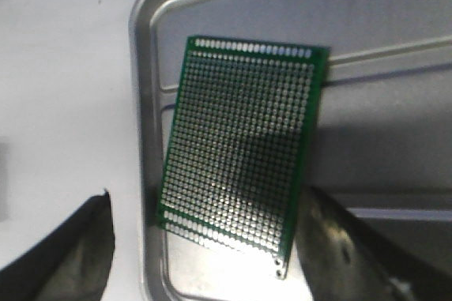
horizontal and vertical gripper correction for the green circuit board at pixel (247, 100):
Right by 1.7 centimetres, up by 2.2 centimetres.
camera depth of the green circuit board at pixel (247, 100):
15.3 centimetres.
